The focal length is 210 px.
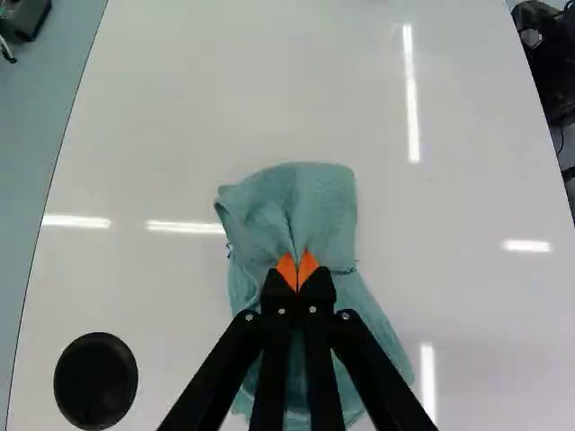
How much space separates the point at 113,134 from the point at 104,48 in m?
0.14

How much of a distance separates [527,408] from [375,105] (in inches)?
13.80

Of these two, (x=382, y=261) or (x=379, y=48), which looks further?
(x=379, y=48)

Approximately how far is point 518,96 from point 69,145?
563 millimetres

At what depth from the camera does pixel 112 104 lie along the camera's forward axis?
265 mm

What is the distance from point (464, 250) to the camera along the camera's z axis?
0.732 ft

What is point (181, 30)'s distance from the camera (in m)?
0.29

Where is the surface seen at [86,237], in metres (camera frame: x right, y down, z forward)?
(-0.229, 0.015, 0.230)

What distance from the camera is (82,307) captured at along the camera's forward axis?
0.21m

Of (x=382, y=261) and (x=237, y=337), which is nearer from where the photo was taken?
(x=237, y=337)

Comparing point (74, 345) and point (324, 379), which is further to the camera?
point (74, 345)

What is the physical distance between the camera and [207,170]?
0.24m

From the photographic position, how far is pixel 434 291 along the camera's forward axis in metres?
0.21

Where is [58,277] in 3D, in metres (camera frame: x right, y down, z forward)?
(-0.253, 0.057, 0.222)

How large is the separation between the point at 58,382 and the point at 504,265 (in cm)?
46.5

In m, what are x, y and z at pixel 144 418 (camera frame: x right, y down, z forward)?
(-0.142, 0.182, 0.194)

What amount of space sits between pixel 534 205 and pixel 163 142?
43.0 cm

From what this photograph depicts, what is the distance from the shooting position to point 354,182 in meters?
0.23

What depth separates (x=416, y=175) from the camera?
241mm

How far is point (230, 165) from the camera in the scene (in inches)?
9.68

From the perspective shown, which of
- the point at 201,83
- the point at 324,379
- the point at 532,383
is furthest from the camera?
the point at 201,83

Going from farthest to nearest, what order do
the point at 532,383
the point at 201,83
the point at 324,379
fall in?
the point at 201,83
the point at 532,383
the point at 324,379

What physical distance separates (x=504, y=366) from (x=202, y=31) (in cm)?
52.4
